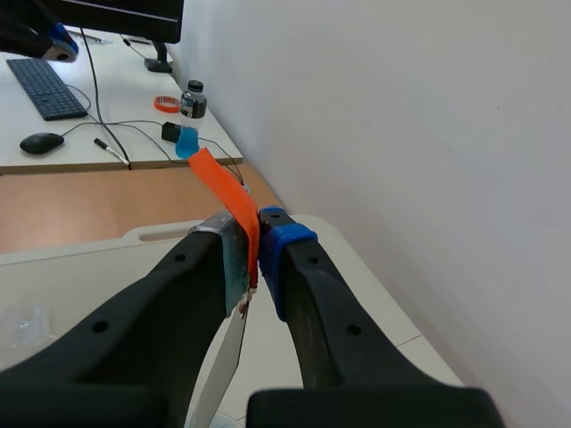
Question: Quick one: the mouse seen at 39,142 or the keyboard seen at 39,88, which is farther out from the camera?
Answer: the keyboard

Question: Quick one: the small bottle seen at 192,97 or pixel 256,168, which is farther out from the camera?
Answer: pixel 256,168

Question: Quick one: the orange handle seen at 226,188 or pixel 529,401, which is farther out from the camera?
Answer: pixel 529,401

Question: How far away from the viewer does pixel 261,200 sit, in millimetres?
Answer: about 984 mm

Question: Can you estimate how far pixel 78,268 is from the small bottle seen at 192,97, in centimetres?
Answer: about 61.5 cm

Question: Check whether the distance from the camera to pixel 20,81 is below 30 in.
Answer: no

